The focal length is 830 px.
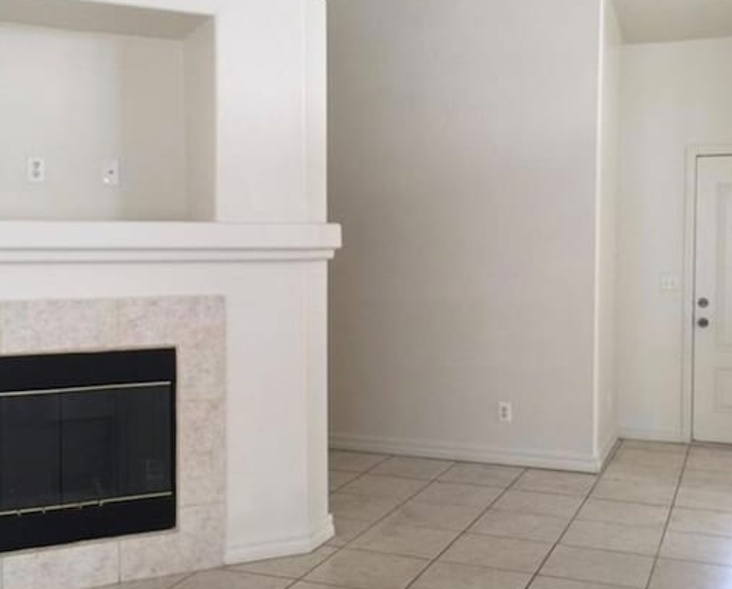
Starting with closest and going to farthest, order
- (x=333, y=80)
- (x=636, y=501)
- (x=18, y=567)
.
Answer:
(x=18, y=567) < (x=636, y=501) < (x=333, y=80)

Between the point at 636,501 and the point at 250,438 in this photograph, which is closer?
the point at 250,438

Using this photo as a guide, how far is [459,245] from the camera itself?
4881mm

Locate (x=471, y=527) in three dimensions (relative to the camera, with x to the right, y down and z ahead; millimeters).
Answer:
(480, 1058, 3825)

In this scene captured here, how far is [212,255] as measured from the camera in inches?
128

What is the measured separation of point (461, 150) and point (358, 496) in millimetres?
2038

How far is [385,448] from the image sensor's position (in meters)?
5.15

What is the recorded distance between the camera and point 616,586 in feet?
10.3

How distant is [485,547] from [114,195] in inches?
84.8

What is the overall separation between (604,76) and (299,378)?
2.59m

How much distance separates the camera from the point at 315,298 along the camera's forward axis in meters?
3.51

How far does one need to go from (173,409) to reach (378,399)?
2.06 metres

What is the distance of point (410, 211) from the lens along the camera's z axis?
4.98 m

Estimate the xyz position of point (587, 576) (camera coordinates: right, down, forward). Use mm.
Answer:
(858, 1090, 3248)

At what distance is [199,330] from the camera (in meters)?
3.29

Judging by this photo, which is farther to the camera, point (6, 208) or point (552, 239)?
point (552, 239)

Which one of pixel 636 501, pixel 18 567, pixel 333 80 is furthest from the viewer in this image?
pixel 333 80

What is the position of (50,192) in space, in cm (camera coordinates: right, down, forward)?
(-128, -41, 338)

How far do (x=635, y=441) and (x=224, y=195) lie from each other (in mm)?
3565

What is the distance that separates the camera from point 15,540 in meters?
3.07

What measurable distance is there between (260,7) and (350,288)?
2.20m

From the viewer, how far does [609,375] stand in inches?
207

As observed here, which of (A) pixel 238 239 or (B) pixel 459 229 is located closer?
(A) pixel 238 239
